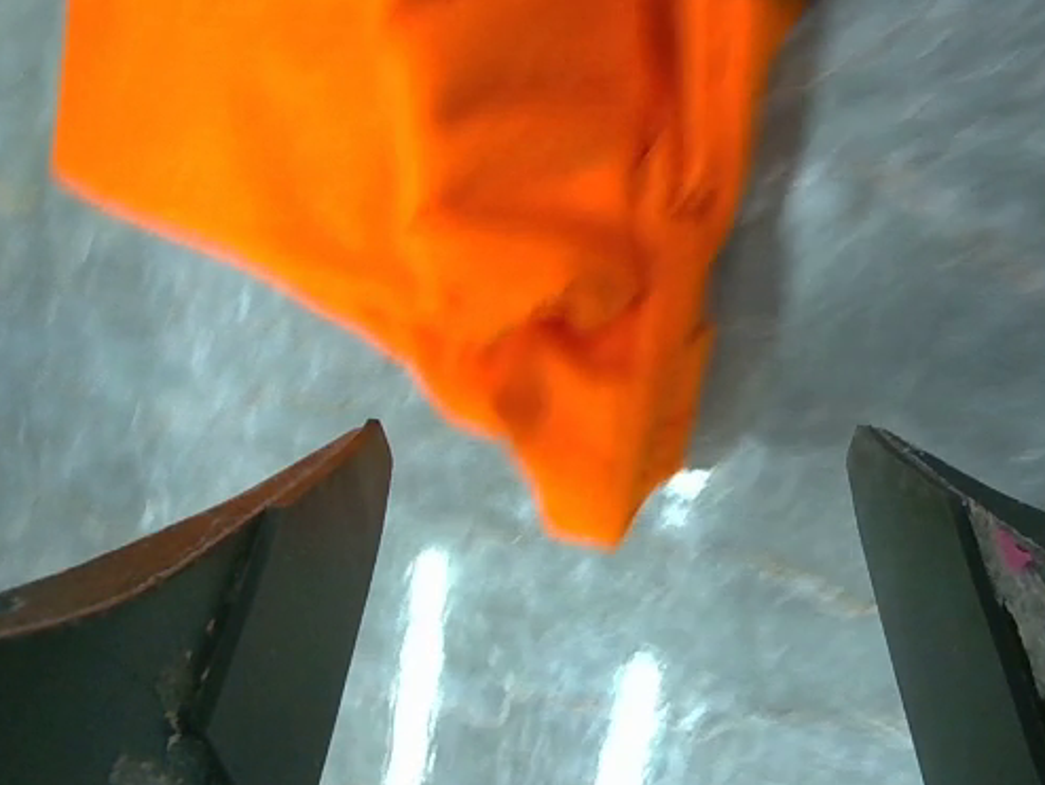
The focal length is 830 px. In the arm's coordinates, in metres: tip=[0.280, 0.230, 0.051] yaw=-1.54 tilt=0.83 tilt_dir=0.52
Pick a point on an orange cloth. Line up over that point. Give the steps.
Orange cloth: at (424, 70)
Where the gripper would land: (663, 422)
Error right in the picture ≈ -0.035 m
Error up in the picture ≈ 0.068 m
Picture right, in the arm's axes = (cos(yaw), sin(yaw)) = (cos(-1.54), sin(-1.54)) = (0.031, -1.000)
Picture up, in the arm's axes = (-sin(yaw), cos(yaw)) = (1.000, 0.031)
Move = error right × picture right + error up × picture up = -0.035 × (0.031, -1.000) + 0.068 × (1.000, 0.031) = (0.067, 0.037) m
New position = tip + move = (0.280, 0.230) + (0.067, 0.037) = (0.347, 0.267) m
Length of the move = √(0.067² + 0.037²) = 0.077 m
Lined up before moving (within 0.02 m)? 0.077 ≥ 0.02, so no
